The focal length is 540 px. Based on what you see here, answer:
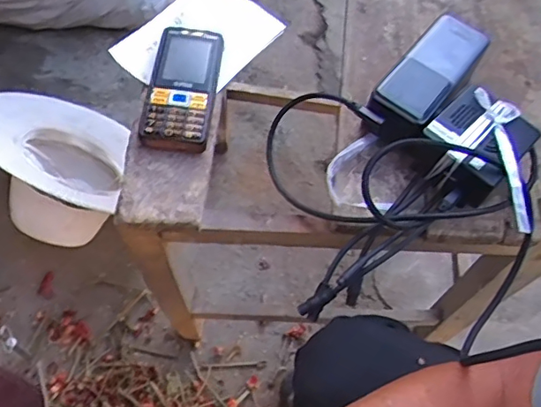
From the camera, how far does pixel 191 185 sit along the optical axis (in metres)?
0.454

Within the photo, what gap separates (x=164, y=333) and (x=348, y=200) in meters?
0.475

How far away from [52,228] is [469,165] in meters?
0.619

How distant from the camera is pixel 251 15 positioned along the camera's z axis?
21.41 inches

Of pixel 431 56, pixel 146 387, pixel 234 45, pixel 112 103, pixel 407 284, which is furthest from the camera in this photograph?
pixel 112 103

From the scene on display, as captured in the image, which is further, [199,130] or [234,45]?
[234,45]

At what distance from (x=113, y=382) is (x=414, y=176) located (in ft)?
1.763

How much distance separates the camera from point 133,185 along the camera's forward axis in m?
0.447

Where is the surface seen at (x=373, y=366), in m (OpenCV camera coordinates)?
(0.075, 0.119, 0.392)

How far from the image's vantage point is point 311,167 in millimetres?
953

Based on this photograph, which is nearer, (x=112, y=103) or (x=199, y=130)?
(x=199, y=130)

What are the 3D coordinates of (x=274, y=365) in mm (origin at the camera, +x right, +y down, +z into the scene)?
(5, 243, 809)

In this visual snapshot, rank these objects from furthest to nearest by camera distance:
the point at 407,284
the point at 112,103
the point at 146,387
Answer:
the point at 112,103, the point at 407,284, the point at 146,387

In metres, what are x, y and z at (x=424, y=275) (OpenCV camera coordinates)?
(0.248, 0.115, 0.869)

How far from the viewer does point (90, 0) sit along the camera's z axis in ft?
3.300

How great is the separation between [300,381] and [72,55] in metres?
0.844

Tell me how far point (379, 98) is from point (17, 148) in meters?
0.541

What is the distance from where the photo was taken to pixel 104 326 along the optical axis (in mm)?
829

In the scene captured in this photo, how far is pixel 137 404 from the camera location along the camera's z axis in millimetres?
740

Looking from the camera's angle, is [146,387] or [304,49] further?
[304,49]

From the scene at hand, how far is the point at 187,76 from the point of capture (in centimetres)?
48.7

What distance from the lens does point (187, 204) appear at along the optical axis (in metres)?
0.445

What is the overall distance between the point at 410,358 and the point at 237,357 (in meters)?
0.466
